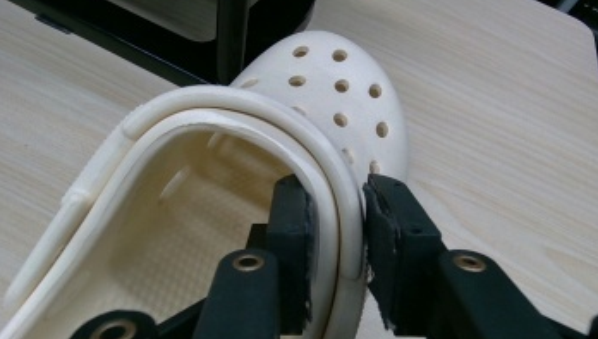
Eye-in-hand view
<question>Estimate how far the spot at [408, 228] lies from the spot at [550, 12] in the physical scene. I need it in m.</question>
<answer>0.474 meters</answer>
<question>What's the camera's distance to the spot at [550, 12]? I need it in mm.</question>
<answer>420 millimeters</answer>
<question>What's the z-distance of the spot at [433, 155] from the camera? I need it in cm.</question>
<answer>25.0 centimeters</answer>
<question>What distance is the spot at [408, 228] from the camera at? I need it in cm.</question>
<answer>7.4 centimeters</answer>
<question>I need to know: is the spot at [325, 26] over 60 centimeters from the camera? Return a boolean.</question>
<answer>False</answer>
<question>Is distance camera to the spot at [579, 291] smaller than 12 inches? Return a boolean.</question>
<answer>True</answer>
